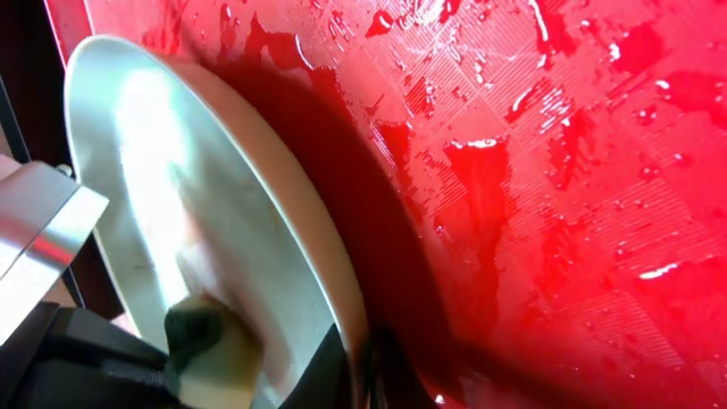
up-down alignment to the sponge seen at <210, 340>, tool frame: down by 1.2 inches
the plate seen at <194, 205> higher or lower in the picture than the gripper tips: higher
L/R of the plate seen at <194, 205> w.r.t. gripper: left
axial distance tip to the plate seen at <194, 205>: 2.3 inches
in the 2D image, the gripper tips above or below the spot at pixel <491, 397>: above
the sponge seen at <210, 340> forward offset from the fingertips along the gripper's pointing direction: 1.2 inches
